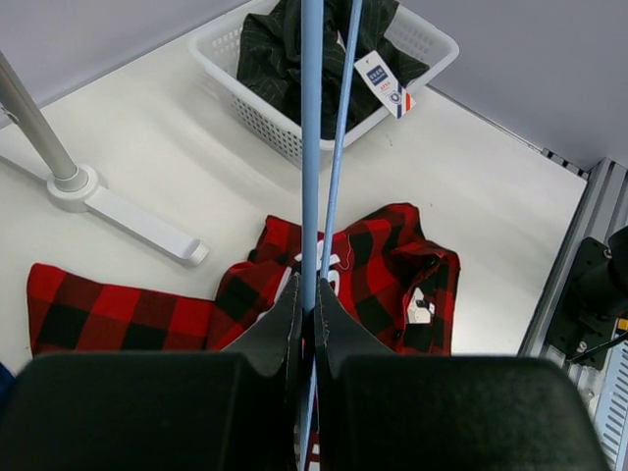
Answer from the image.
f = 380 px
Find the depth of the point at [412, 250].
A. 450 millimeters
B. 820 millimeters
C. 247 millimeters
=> A.
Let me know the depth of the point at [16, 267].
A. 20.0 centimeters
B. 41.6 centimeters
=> B.
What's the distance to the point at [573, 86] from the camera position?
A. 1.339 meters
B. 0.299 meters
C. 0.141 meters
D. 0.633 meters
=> D.
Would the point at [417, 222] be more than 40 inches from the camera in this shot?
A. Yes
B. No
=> B.
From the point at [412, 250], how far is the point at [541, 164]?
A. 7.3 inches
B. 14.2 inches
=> B.
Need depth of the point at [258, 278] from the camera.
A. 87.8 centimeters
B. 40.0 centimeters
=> B.
